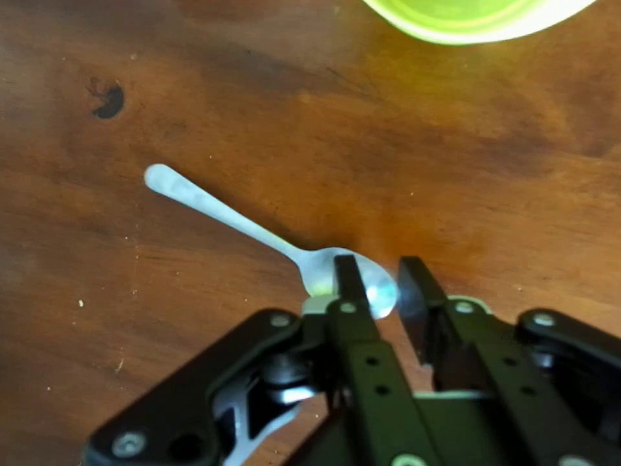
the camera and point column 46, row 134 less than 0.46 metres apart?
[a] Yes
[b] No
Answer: [a] Yes
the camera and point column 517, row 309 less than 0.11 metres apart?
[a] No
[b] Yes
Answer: [a] No
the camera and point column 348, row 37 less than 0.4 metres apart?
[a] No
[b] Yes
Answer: [b] Yes
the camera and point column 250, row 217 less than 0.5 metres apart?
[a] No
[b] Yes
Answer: [b] Yes
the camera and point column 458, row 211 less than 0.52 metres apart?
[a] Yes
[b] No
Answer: [a] Yes
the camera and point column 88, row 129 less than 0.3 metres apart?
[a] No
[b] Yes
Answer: [b] Yes
